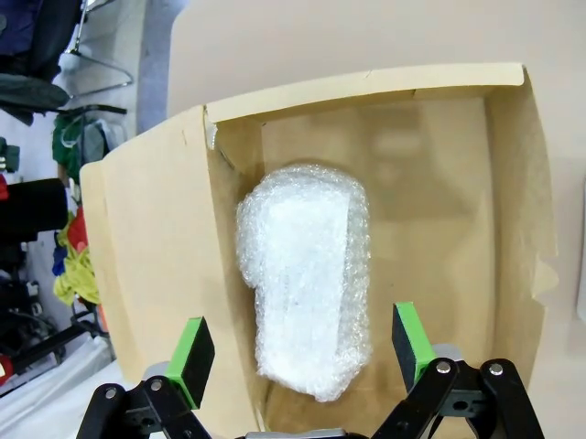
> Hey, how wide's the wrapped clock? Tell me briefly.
The wrapped clock measures 3.0 in across.
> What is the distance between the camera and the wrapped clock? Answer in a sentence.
The distance between the camera and the wrapped clock comes out to 7.1 in.
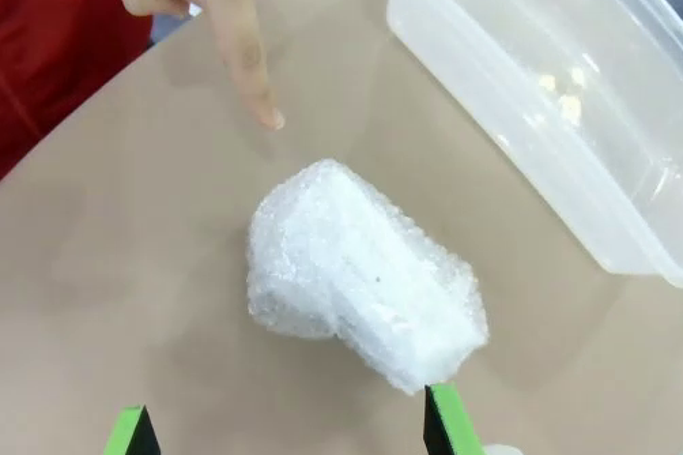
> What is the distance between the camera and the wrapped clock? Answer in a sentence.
The distance between the camera and the wrapped clock comes out to 10.3 in.
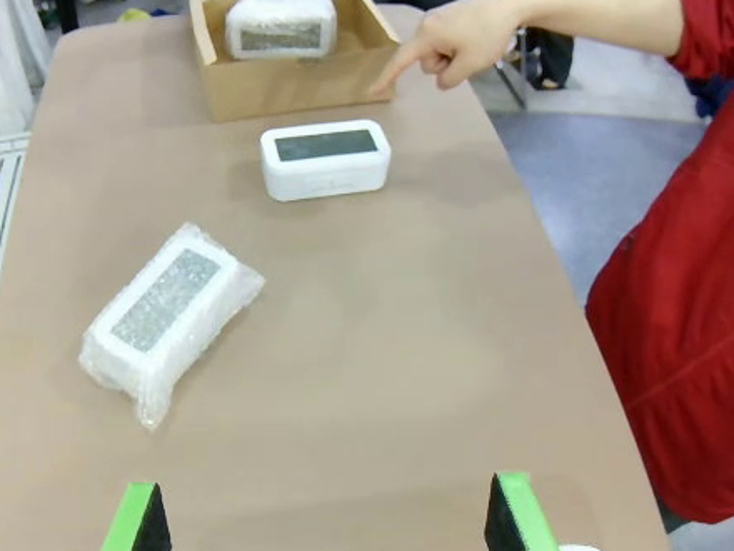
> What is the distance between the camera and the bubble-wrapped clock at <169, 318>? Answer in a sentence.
The distance between the camera and the bubble-wrapped clock at <169, 318> comes out to 19.6 in.
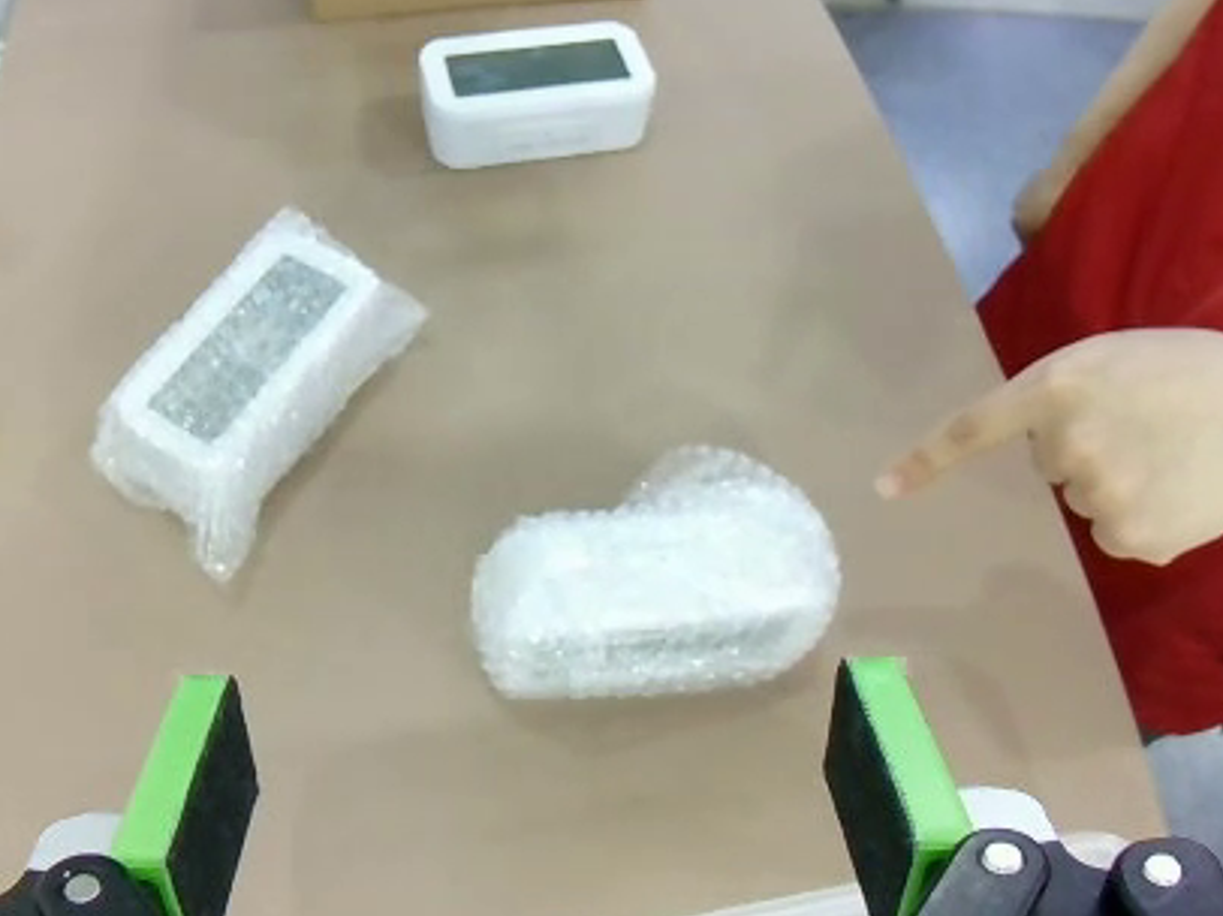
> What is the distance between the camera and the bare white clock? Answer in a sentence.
The distance between the camera and the bare white clock comes out to 24.7 in.
